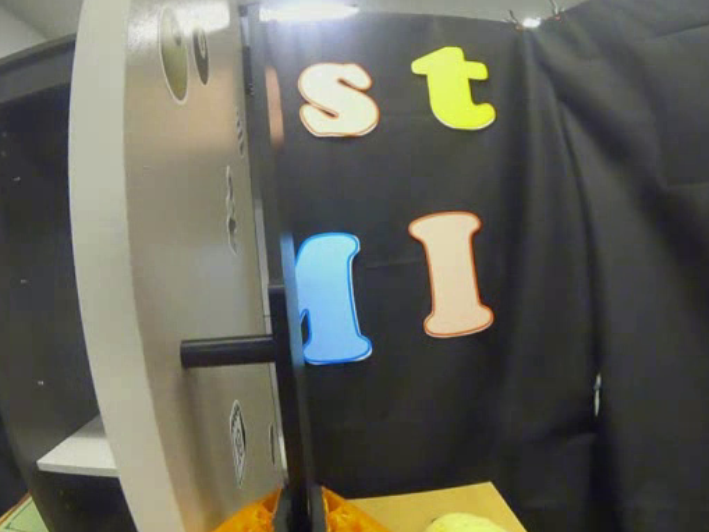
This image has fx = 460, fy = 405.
Let me know the depth of the point at (575, 392). Report lengths in centimeters. Answer: 90.3 centimeters
Going by depth from the camera, is the point at (309, 2) the nearer one relative to the point at (114, 258)? Yes or no? Answer: No
How far does the point at (603, 103) lie from the point of view of this shot (centimeters)? Answer: 90.6 centimeters
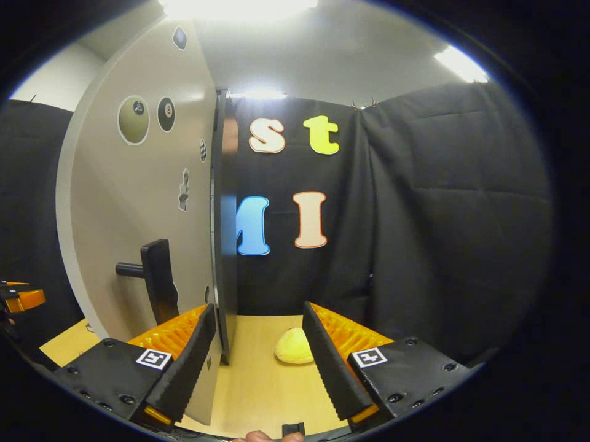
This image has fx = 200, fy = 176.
Let me know the depth of the point at (158, 311). Report lengths in centimeters. Answer: 10.9 centimeters
Going by depth from the camera, is the point at (192, 259) the nearer one relative to the point at (332, 94)? Yes or no? Answer: Yes
How far does the point at (203, 189) lie from the point of view of this shot (centimeters)? Answer: 33.2 centimeters
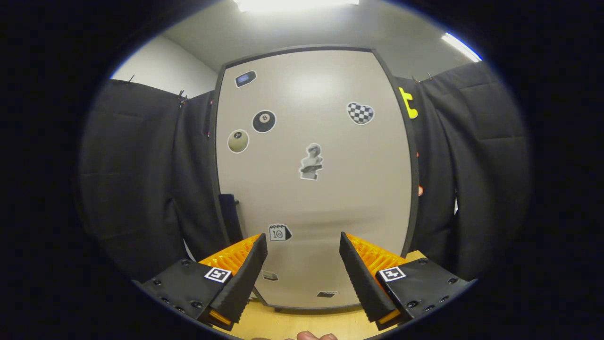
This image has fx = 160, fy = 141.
Let me know the depth of the point at (410, 215). Report lengths in centimeters. Answer: 22.2 centimeters
How far does the point at (259, 248) lie from the point of view of this shot (centimeters)? Answer: 12.5 centimeters
